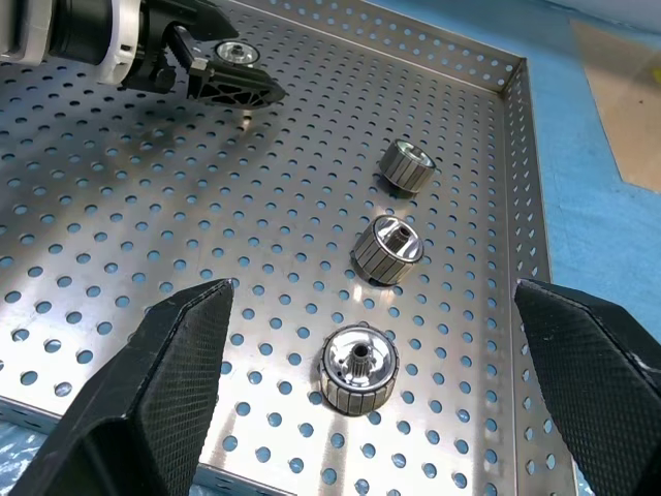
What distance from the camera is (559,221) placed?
1.040ft

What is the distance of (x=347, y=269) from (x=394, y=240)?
0.034 meters

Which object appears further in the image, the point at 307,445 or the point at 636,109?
the point at 636,109

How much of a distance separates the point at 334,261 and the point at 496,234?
12.7 cm

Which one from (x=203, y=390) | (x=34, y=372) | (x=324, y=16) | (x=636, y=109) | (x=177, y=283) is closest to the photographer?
(x=203, y=390)

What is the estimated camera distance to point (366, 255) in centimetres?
23.5

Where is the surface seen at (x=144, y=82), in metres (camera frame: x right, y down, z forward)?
(-0.104, -0.096, 0.231)

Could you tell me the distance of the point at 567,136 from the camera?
1.302 ft

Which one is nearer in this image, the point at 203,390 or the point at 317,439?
the point at 203,390

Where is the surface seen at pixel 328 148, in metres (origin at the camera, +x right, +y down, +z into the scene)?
(0.003, -0.075, 0.306)

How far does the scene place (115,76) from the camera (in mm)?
219

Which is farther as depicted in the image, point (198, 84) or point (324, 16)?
point (324, 16)

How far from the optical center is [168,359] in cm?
6.6

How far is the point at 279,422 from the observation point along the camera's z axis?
0.187m

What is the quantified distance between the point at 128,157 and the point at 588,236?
1.113 ft

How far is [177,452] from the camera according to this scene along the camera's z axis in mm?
67

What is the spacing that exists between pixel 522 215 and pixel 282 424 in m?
0.212

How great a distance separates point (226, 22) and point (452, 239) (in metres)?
0.203

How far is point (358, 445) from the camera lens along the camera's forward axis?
18.6cm

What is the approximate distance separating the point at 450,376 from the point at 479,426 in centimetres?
2.7

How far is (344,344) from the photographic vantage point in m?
0.193

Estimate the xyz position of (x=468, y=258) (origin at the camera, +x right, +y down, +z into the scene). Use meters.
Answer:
(0.096, 0.007, 0.273)

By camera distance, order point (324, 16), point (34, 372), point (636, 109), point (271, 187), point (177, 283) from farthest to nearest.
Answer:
point (636, 109)
point (324, 16)
point (271, 187)
point (177, 283)
point (34, 372)
